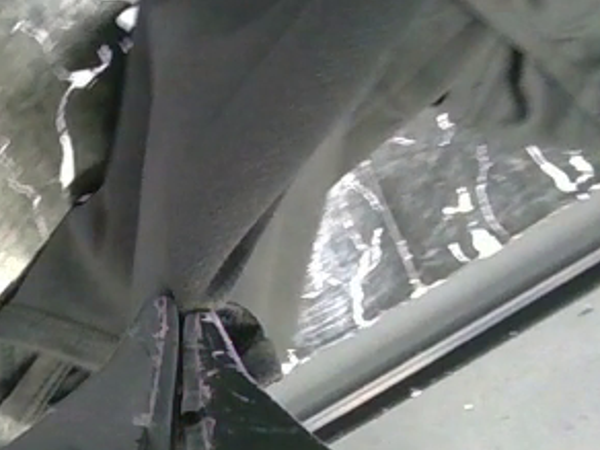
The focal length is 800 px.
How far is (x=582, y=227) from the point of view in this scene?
0.37 m

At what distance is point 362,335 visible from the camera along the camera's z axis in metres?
0.35

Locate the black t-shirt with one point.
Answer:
[315,25]

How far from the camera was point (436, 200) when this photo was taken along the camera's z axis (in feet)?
1.10

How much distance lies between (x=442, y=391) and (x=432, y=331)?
0.095ft

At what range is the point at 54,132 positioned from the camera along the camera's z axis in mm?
274

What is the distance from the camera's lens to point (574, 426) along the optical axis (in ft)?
1.30

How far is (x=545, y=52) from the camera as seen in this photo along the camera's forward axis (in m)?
0.32

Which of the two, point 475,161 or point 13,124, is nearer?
point 13,124

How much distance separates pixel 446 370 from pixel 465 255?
55 millimetres

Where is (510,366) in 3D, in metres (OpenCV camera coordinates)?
(0.093, 0.064, 0.375)

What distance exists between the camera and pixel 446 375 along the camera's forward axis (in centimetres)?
36.5

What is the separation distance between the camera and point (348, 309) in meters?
0.34

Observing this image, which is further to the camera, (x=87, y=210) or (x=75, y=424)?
(x=87, y=210)

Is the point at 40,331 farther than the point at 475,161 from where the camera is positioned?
No

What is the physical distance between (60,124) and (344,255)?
0.12 meters

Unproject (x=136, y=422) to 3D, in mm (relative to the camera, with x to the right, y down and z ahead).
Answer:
(-18, 22, 87)
